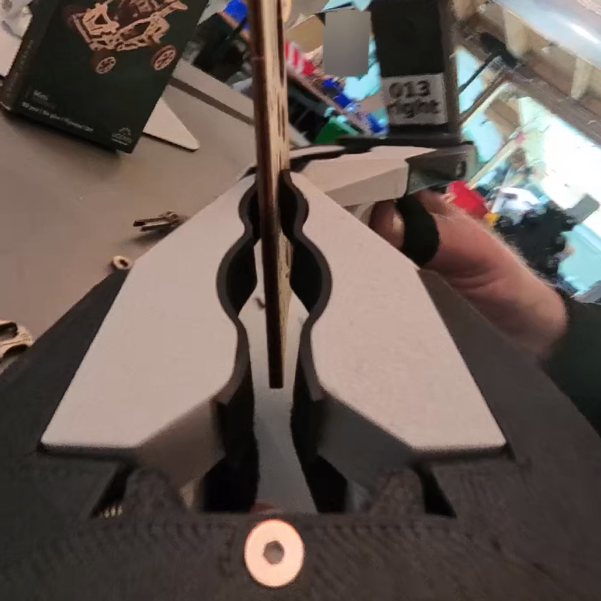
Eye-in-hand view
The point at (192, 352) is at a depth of 8cm.
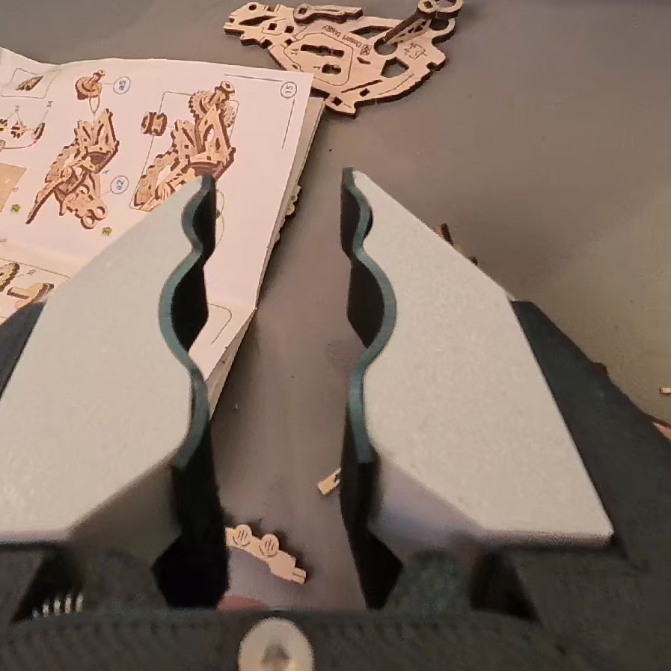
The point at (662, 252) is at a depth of 20cm.
